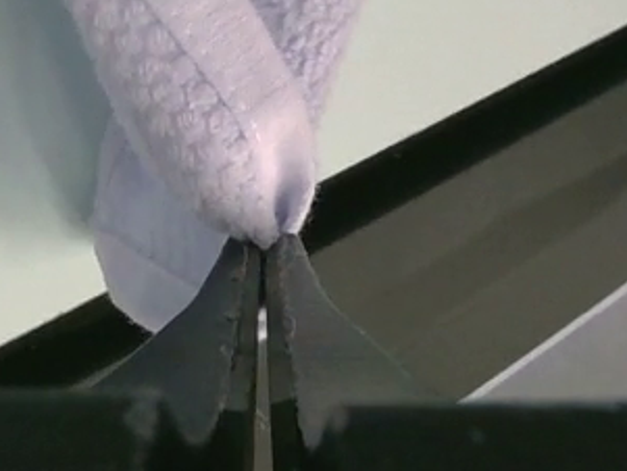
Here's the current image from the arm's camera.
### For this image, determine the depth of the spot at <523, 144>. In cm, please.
I'd say 32.6 cm.

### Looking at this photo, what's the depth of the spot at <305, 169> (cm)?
Around 14.9 cm.

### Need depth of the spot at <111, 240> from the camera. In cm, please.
It's about 20.5 cm away.

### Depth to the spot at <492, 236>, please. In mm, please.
The camera is 342 mm from the spot at <492, 236>.

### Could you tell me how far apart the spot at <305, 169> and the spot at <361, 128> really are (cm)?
Somewhere around 12.3 cm.

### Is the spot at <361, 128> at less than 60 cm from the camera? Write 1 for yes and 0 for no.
1

